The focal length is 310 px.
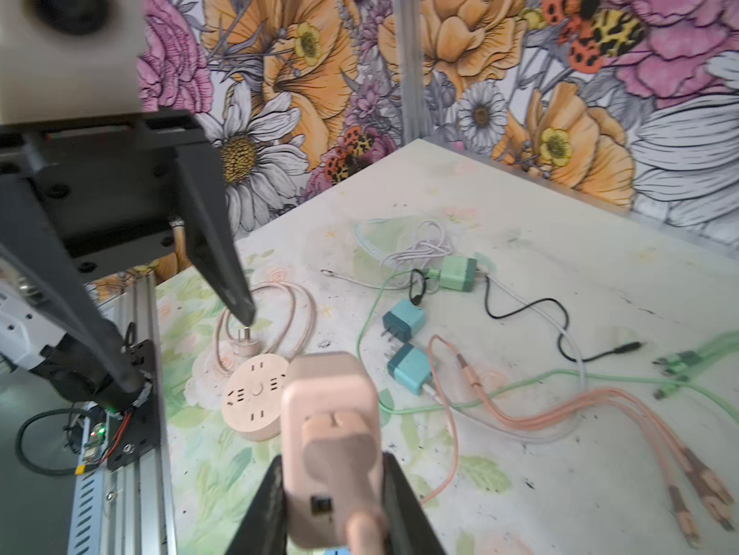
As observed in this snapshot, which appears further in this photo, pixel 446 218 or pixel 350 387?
pixel 446 218

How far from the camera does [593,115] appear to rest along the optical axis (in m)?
0.518

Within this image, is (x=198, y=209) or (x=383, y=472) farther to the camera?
(x=198, y=209)

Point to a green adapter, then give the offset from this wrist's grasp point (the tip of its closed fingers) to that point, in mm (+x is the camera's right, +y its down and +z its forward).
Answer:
[457, 273], offset (130, -59, 358)

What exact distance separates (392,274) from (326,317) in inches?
4.90

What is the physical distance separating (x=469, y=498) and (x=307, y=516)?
28.6 centimetres

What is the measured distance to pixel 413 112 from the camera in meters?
0.819

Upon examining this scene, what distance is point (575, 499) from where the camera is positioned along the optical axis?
0.938ft

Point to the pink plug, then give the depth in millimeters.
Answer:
[331,423], 74 millimeters

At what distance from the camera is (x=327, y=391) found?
0.252ft

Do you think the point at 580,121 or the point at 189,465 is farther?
the point at 580,121

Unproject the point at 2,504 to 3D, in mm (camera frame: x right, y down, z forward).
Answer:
(-507, 291, 354)

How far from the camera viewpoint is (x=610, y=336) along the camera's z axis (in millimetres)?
383

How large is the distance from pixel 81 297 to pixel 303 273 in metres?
0.455

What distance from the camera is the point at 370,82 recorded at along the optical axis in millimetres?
735

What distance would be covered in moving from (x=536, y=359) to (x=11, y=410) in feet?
2.717

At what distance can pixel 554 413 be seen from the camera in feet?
1.089

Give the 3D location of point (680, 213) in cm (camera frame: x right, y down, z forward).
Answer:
(42.2, -8.1, 48.5)

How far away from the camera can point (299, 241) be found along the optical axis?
62.1cm
